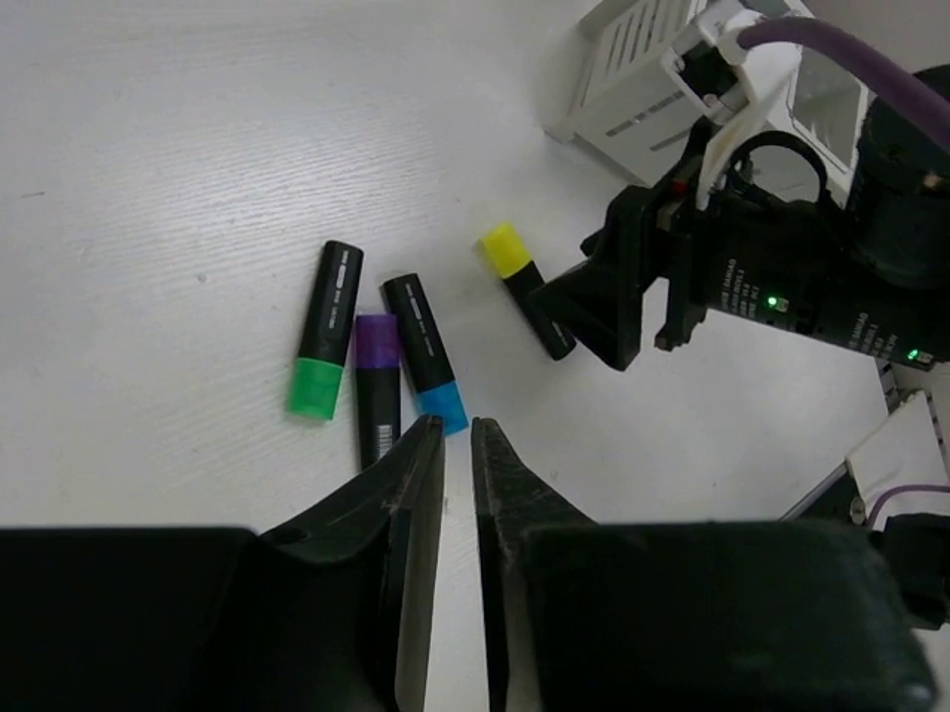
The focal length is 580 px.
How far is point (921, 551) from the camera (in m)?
0.457
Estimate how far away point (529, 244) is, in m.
0.423
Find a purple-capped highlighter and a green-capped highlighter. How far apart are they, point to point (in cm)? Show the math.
Purple-capped highlighter: at (377, 333), depth ≈ 34.4 cm
Green-capped highlighter: at (324, 341), depth ≈ 32.8 cm
Offset in the image plane ≈ 2.8 cm
Depth offset = 34.4 - 32.8 = 1.6 cm
Straight-line distance = √(offset in the image plane² + depth offset²) = √(2.8² + 1.6²) = 3.2 cm
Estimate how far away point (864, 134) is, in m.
0.189
